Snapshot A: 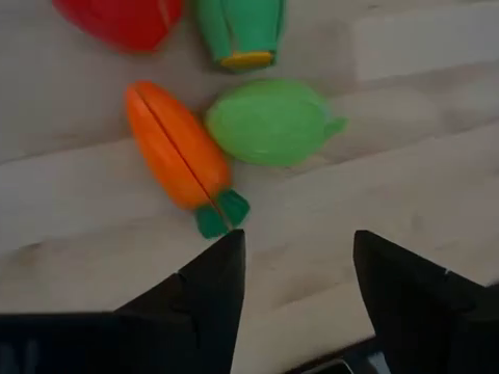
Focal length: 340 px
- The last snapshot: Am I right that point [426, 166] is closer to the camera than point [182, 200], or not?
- No
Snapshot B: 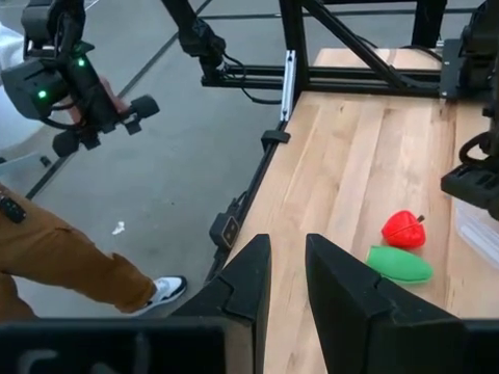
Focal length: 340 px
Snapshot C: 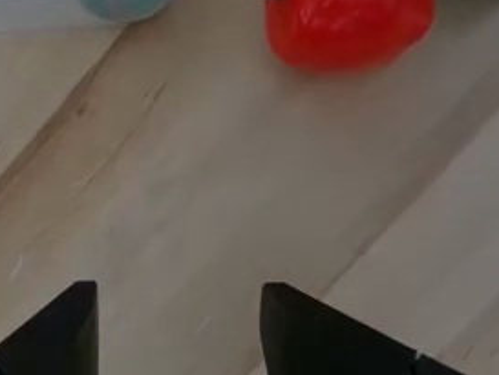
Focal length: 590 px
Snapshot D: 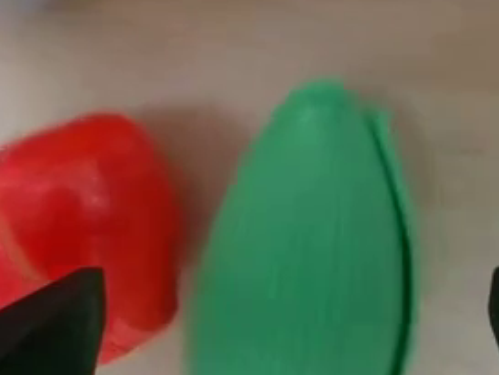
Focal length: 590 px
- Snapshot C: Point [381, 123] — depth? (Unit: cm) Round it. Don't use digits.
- Twenty-six centimetres
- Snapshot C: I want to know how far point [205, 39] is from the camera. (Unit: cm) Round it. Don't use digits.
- Twenty-six centimetres
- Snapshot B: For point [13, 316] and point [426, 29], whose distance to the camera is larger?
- Point [426, 29]
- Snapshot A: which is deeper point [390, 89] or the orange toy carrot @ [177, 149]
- Point [390, 89]
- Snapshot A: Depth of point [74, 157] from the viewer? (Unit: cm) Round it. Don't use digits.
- Nineteen centimetres
